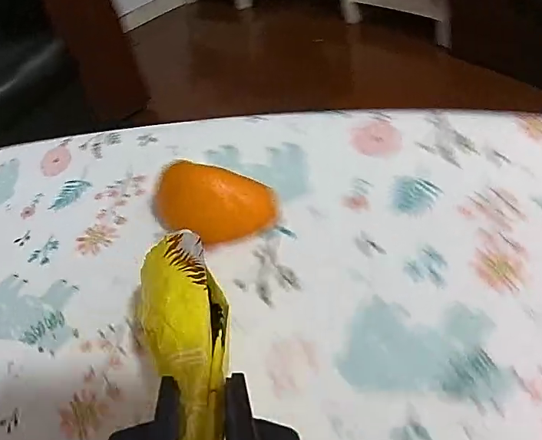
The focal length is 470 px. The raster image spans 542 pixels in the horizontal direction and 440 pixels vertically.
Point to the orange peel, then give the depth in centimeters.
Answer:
(216,201), 19.3 centimeters

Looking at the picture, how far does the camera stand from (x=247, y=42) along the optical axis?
1540 millimetres

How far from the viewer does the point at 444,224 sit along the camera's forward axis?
0.190m

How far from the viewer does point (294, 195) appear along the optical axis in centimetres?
21.5

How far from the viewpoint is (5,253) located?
225mm

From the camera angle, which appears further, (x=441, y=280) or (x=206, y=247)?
(x=206, y=247)

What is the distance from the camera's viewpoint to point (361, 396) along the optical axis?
0.477ft

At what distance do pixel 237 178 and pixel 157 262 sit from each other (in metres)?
0.071

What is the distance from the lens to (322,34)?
1501 millimetres

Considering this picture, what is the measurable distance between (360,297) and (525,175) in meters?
0.104

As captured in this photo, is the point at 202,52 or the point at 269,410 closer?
the point at 269,410

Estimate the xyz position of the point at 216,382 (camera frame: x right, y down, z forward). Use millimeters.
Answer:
(-13, 41, 113)

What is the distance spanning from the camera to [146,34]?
5.947 ft

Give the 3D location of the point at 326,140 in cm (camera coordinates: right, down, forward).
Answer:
(2.8, -3.9, 23.0)

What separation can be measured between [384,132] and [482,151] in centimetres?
4.9

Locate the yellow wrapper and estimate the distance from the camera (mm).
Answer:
[184, 318], 122 mm

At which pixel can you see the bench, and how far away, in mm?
[475,365], 145 mm

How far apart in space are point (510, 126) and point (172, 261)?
0.592 ft

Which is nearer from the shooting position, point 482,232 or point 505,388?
point 505,388

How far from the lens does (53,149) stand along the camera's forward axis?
26.8 cm
